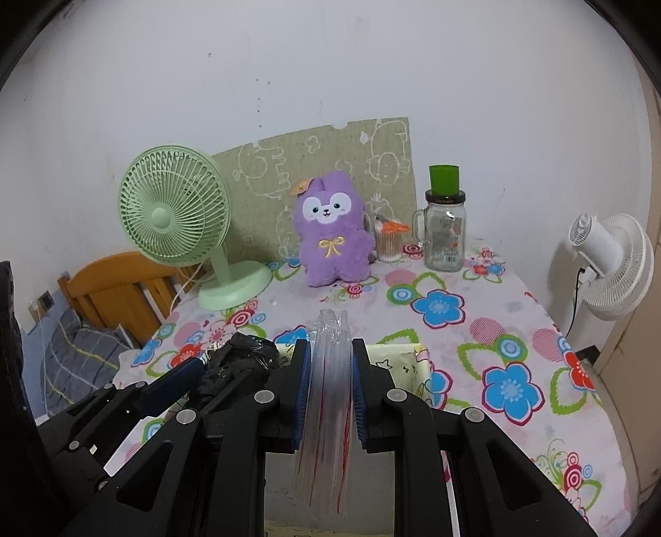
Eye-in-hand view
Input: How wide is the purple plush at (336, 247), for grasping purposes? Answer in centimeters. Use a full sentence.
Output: The breadth of the purple plush at (336, 247) is about 11.8 cm.
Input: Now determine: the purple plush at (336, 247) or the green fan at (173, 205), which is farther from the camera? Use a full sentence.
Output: In terms of distance to the camera, between the purple plush at (336, 247) and the green fan at (173, 205) the larger belongs to the purple plush.
